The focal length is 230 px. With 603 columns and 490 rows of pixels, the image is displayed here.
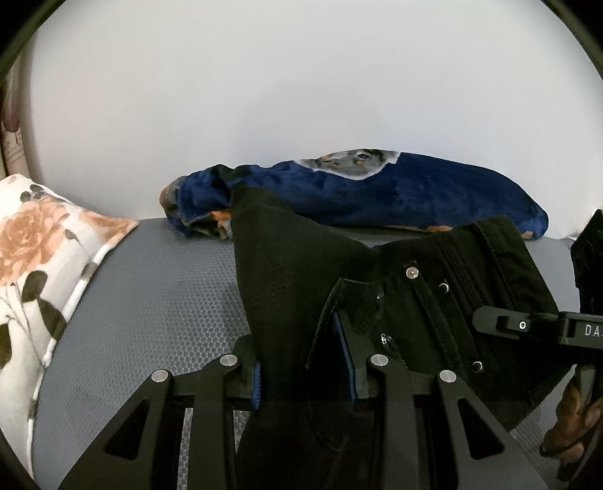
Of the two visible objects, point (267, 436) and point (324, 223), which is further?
point (324, 223)

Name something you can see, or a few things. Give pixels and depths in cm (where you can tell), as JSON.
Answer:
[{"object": "silver button", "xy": [413, 272], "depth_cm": 16.2}, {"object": "dark blue blanket", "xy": [396, 192], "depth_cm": 27.8}, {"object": "floral pillow", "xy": [42, 256]}, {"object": "grey mattress", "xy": [151, 302], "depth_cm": 21.9}, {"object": "white wall", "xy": [302, 75], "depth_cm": 28.1}]

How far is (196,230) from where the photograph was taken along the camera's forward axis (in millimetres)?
295

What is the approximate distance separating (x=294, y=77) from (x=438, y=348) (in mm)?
383

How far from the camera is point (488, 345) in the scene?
0.357 ft

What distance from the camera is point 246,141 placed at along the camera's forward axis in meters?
0.353

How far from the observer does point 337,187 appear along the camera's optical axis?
27.9 centimetres

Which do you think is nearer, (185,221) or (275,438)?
(275,438)

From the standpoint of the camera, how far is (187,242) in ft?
0.987

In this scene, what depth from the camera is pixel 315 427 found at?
0.089 m

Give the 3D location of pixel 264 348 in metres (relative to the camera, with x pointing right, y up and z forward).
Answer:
(-0.016, -0.039, 0.091)

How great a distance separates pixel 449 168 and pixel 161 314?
0.432 metres

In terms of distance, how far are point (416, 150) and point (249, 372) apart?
1.399ft

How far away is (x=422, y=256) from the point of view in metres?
0.168

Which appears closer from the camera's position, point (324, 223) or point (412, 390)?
point (412, 390)

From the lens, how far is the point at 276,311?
98 mm

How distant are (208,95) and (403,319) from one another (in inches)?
15.93

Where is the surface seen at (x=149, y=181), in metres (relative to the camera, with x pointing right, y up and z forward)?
(-0.310, 0.150, 0.383)
